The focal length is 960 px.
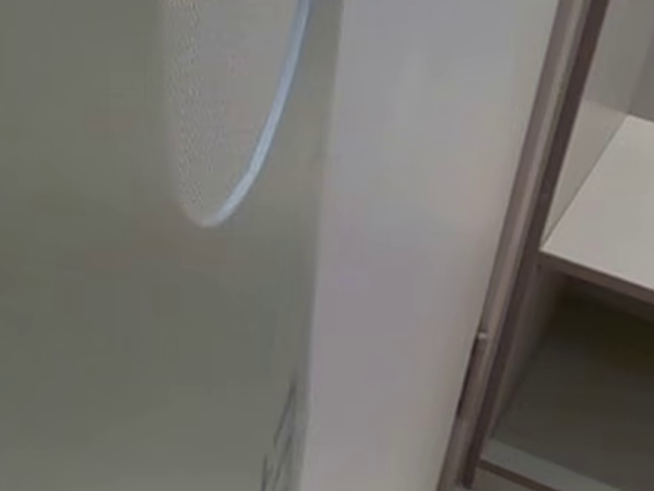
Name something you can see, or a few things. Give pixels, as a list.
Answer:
- sign [243,9]

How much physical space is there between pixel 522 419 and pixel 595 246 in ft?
1.039

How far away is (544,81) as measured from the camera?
0.936m

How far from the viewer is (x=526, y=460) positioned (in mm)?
1263

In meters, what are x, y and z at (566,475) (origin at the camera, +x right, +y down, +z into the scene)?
(0.321, 0.307, 1.245)

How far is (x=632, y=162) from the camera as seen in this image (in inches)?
51.66

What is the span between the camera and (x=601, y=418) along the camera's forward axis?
134.5 centimetres

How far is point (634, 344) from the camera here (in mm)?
1490

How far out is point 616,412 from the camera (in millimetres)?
1359

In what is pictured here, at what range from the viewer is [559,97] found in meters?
0.979

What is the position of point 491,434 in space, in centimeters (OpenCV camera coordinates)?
(22.7, 26.0, 129.2)

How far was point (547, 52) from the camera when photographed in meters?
0.919
